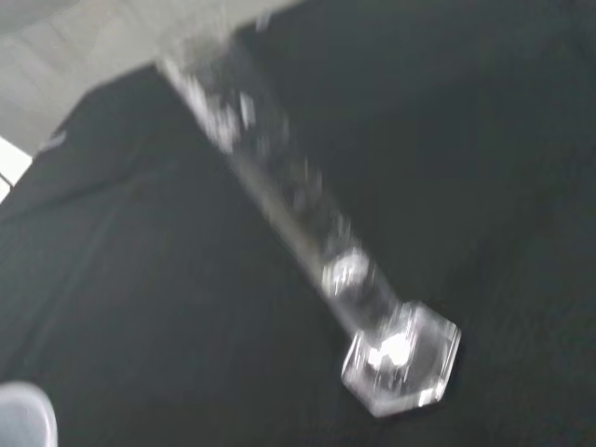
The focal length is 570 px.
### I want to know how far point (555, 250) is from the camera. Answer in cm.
Roughly 30.1 centimeters.

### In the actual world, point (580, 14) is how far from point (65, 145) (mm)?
Roughly 631 millimeters.

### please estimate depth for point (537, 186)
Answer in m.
Roughly 0.340 meters.

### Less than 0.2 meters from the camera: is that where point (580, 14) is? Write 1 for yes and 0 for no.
0

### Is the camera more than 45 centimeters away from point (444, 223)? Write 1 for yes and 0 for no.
0

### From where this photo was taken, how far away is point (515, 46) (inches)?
Roughly 18.2 inches.

